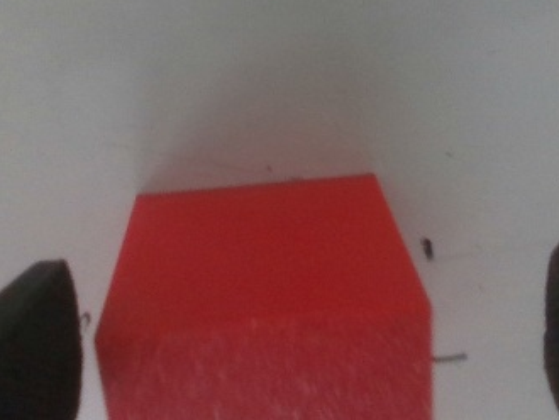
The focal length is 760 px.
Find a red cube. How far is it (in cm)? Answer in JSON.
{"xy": [266, 319], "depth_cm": 11.0}
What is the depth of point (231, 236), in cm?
13.4
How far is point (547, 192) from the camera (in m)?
0.158
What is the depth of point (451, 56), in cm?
14.7
